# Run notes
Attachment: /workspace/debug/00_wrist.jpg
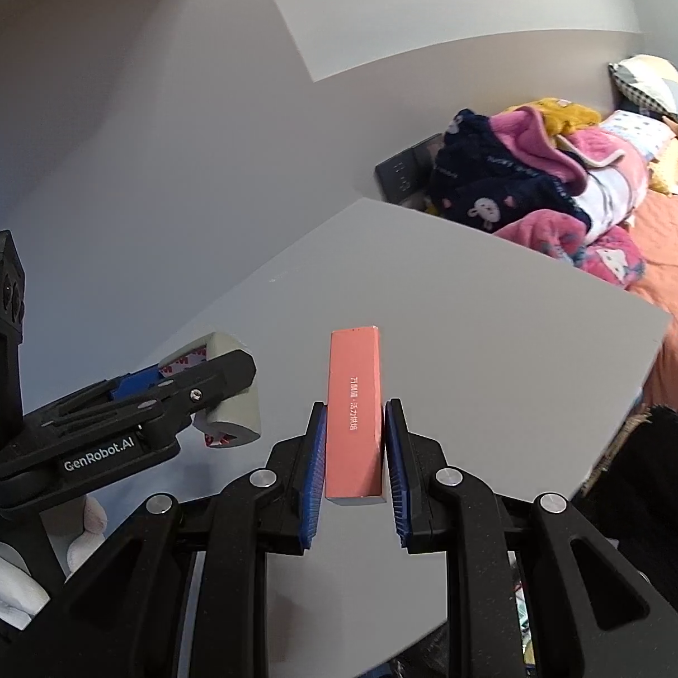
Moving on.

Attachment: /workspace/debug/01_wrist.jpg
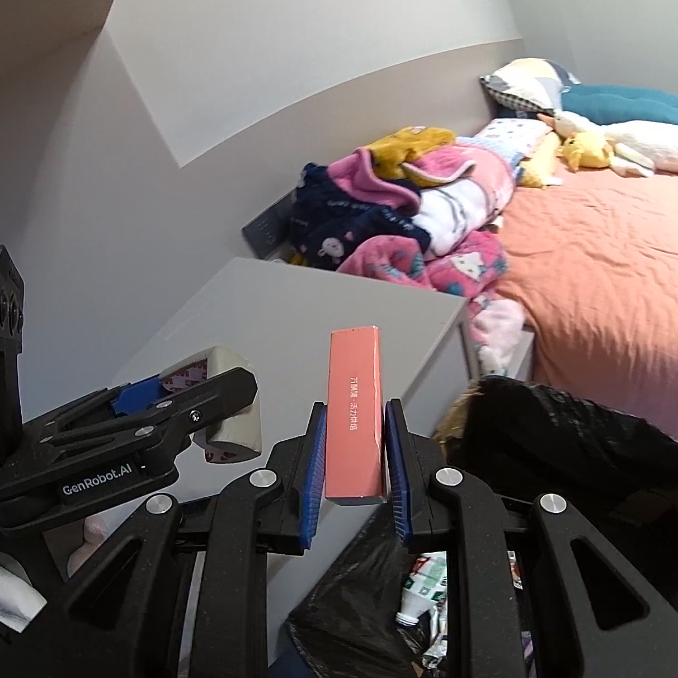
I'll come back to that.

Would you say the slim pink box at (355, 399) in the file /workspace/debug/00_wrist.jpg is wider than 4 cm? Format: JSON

{"estimate": false}

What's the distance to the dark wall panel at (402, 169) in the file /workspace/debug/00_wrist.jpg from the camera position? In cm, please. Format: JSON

{"estimate_cm": 57.2}

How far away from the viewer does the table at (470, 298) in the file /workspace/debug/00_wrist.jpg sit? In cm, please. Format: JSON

{"estimate_cm": 32.0}

